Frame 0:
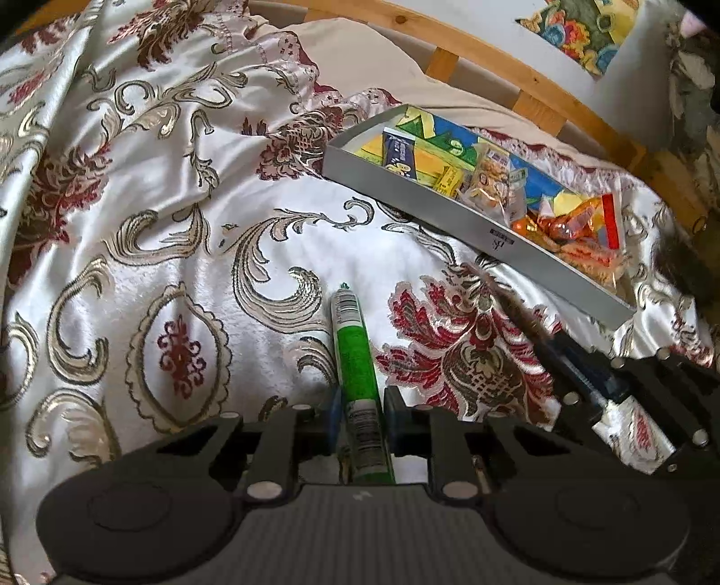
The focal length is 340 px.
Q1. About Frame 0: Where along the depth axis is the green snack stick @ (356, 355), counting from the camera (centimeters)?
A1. 15.2 cm.

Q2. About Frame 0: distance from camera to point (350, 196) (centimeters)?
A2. 30.0 cm.

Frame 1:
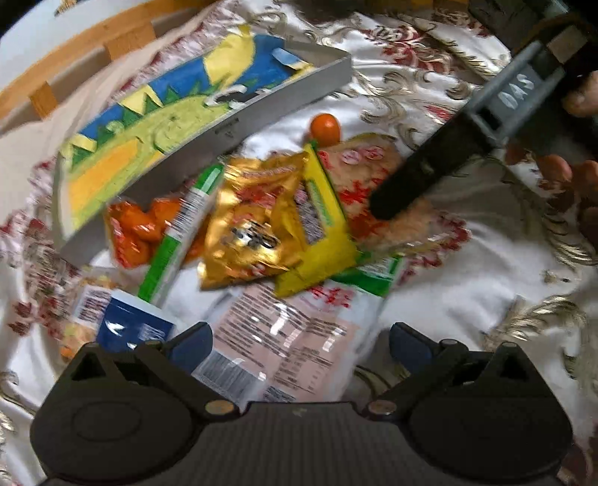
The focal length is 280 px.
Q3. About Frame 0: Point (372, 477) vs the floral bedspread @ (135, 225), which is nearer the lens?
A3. Point (372, 477).

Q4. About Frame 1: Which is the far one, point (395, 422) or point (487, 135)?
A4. Point (487, 135).

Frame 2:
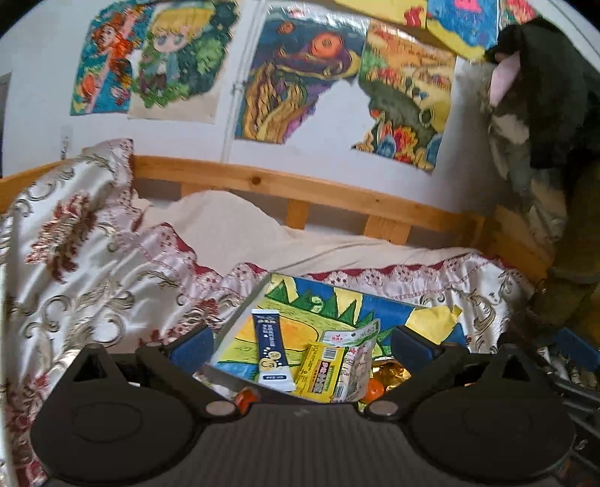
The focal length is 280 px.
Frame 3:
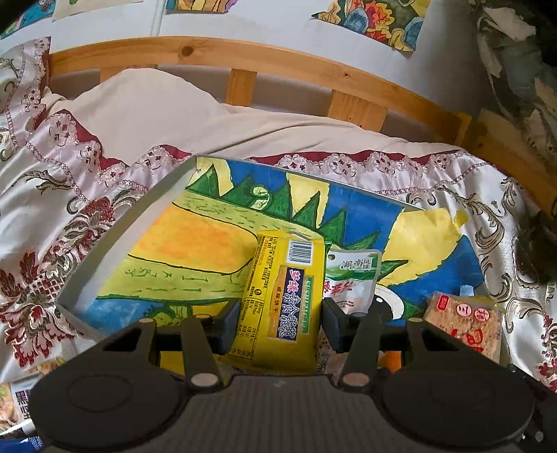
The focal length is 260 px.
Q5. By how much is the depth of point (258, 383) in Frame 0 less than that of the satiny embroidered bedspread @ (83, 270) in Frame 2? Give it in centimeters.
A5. 19.2 cm.

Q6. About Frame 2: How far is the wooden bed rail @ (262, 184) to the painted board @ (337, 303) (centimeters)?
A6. 30.9 cm.

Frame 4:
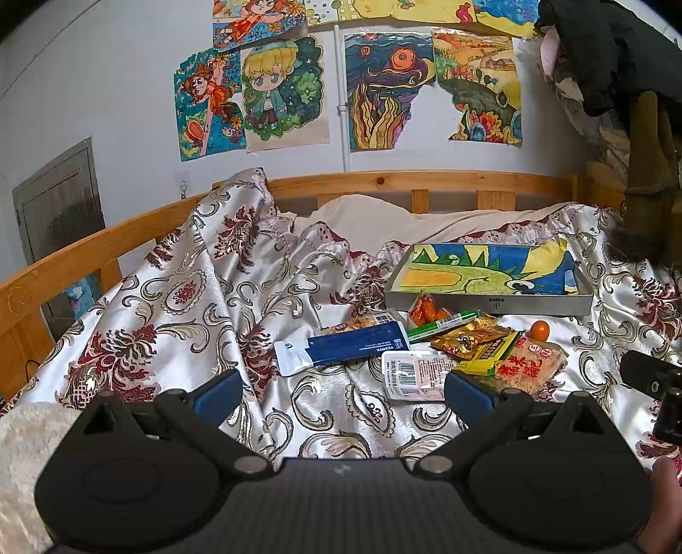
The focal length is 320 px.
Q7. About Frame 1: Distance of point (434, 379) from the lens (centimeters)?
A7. 6.9 cm.

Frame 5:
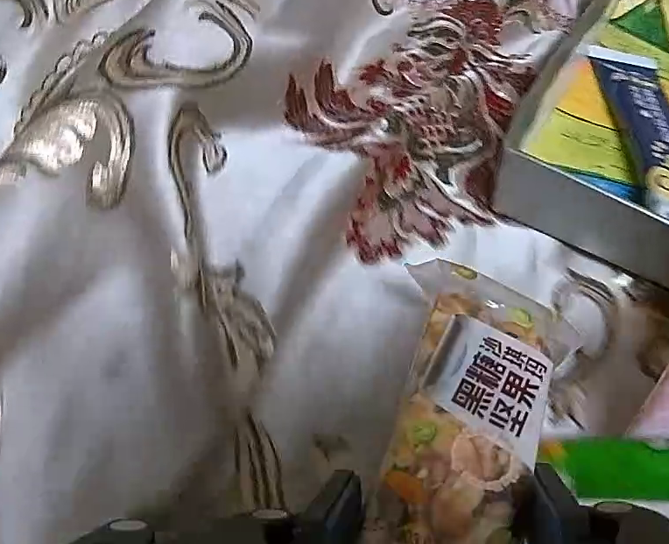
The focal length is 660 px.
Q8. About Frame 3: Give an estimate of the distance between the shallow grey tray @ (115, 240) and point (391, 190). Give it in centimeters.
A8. 34.3 cm.

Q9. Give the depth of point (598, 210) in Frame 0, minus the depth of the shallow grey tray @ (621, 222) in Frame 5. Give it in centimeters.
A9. 6.1 cm.

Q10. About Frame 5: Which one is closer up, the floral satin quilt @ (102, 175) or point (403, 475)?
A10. Point (403, 475).

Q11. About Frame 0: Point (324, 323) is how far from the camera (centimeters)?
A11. 19.2 cm.

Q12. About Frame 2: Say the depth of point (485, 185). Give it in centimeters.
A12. 66.7 cm.

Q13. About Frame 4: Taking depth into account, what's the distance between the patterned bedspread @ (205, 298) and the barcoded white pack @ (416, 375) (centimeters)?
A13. 28.3 cm.

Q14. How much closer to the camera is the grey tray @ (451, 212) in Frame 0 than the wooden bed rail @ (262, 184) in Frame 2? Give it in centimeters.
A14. 32.3 cm.

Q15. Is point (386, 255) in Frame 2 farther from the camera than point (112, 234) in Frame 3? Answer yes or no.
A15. Yes.

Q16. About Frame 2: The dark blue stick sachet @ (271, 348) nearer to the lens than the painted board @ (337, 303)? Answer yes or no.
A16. Yes.

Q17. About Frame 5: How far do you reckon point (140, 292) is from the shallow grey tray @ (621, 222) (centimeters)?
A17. 17.6 cm.

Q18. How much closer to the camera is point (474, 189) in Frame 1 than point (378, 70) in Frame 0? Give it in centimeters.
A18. 26.3 cm.

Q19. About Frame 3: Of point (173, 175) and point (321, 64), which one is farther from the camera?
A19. Point (321, 64).

